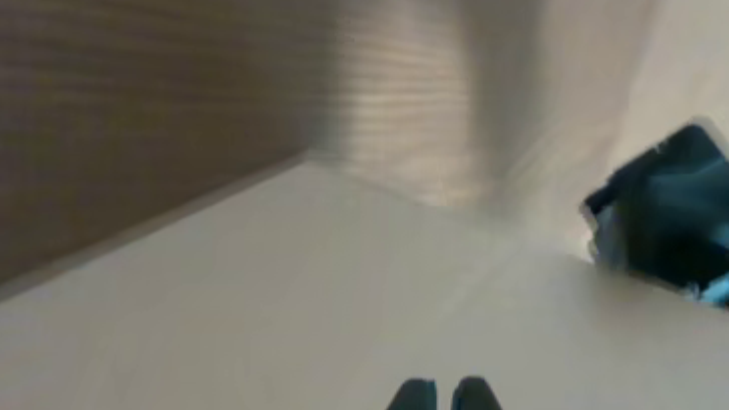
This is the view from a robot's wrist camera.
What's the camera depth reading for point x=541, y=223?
73.0 cm

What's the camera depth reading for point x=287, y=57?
27.9 cm

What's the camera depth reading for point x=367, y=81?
34.0 cm

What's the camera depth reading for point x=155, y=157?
22.8 cm

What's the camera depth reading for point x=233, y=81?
25.3 cm

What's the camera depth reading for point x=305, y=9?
28.3 cm

